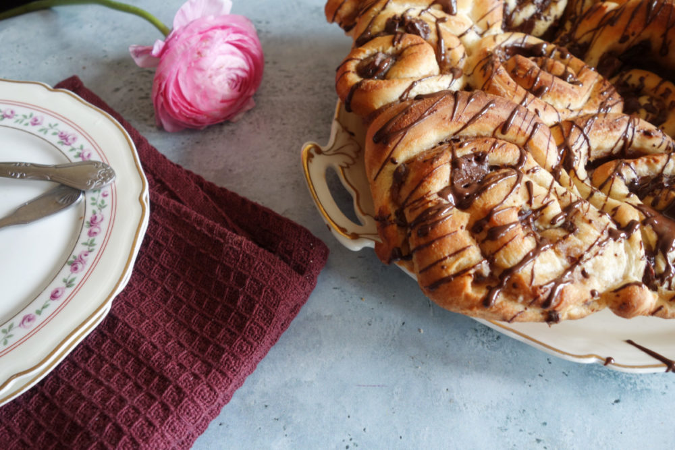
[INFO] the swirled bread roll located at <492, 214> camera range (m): 0.25
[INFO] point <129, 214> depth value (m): 0.27
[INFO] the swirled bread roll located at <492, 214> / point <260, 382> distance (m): 0.12
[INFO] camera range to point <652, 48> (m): 0.32
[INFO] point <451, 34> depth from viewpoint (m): 0.31
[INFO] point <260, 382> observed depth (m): 0.28
